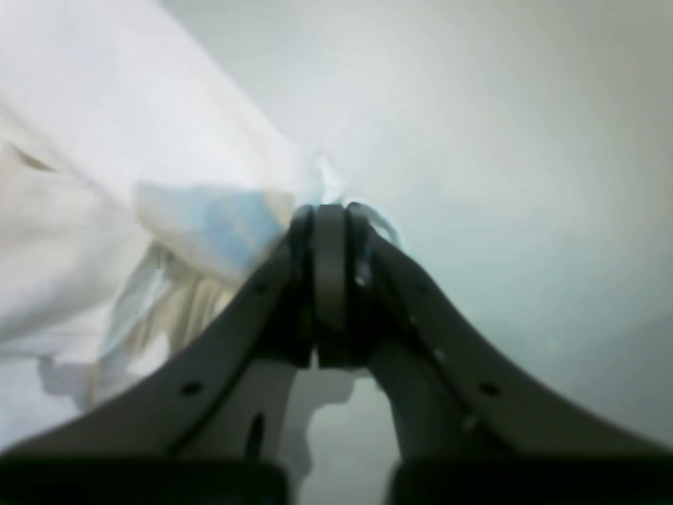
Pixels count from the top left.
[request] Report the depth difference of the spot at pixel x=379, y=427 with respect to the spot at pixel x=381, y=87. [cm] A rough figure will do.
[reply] 4
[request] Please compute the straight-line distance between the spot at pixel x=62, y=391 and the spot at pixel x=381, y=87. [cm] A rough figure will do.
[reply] 17
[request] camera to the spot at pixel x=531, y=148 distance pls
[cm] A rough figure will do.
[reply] 17
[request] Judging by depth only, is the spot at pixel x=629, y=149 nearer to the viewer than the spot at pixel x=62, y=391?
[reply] no
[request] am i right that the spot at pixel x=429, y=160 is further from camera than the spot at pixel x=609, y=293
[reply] no
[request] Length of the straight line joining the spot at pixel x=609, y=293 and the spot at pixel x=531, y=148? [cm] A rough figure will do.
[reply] 9
